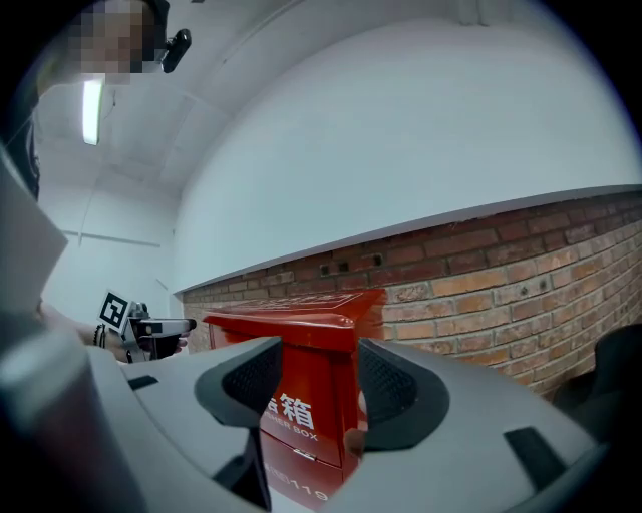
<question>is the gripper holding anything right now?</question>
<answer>doesn't look like it, the jaws are open</answer>
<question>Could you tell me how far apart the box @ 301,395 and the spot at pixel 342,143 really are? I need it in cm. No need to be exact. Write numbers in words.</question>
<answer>sixty-two centimetres</answer>
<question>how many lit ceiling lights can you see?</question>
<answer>just one</answer>
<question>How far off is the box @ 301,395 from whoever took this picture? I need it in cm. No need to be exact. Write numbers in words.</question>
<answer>fourteen centimetres</answer>
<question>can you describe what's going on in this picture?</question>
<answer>a gripper with pale arms and black tips is pointed toward a red metal-looking box with white writing on it. behind it is a wall that's brick on the lower part and plain white above. a person is partly visible on the left, with their face blurred out, and there's a lit light on the ceiling.</answer>
